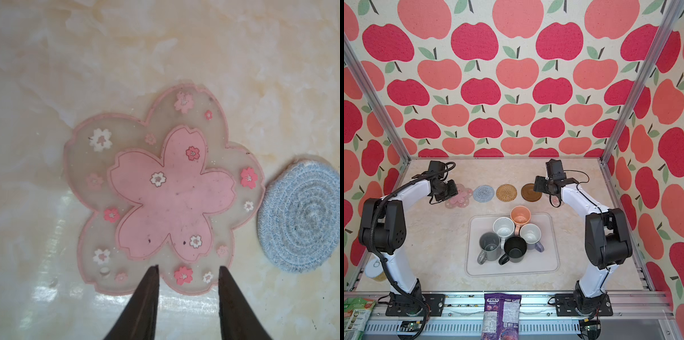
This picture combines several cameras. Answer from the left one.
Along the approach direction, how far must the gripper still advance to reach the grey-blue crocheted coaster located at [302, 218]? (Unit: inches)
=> ~3 inches
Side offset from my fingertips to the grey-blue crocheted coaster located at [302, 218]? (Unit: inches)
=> 4 inches right
